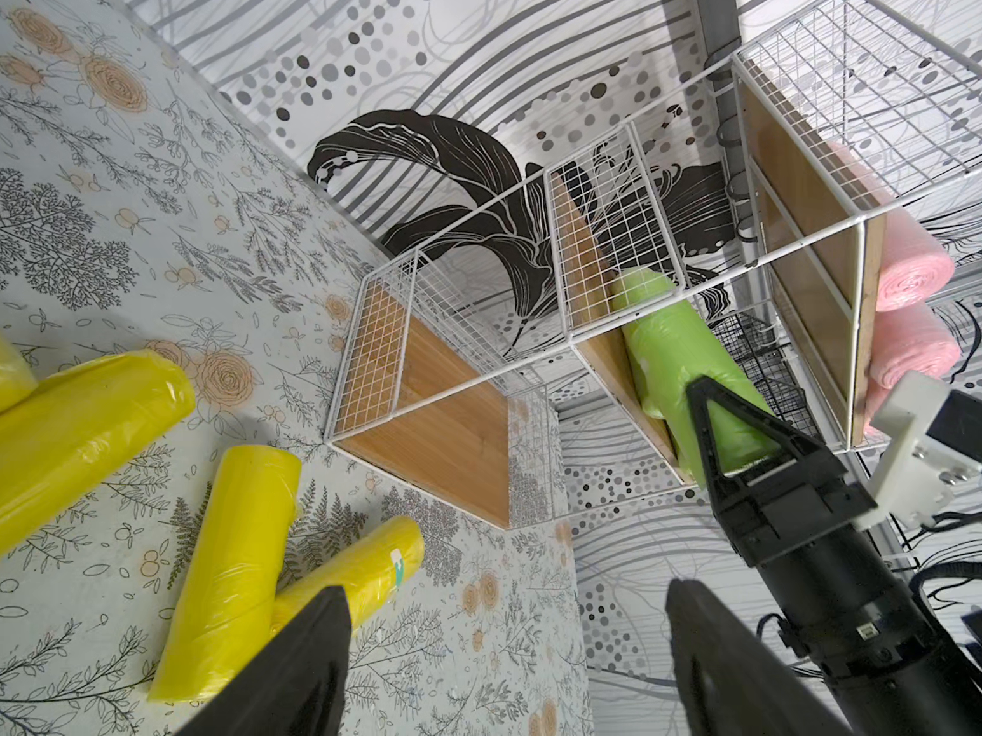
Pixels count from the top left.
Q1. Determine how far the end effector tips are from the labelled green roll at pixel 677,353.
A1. Approximately 25 centimeters.

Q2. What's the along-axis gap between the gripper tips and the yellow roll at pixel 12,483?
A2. The yellow roll at pixel 12,483: 8 centimeters.

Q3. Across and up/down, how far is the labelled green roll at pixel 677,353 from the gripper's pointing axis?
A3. You'd move 12 centimeters to the right and 5 centimeters down.

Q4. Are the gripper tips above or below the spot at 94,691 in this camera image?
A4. In the camera image, the gripper tips are above the spot at 94,691.

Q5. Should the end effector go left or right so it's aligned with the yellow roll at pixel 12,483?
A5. That's left.

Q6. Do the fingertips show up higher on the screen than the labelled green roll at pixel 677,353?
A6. No.

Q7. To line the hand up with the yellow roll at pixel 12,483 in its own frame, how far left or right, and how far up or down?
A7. In the gripper's own frame, pointing the fingers straight at the yellow roll at pixel 12,483 calls for a shift of 21 centimeters to the left and 4 centimeters down.

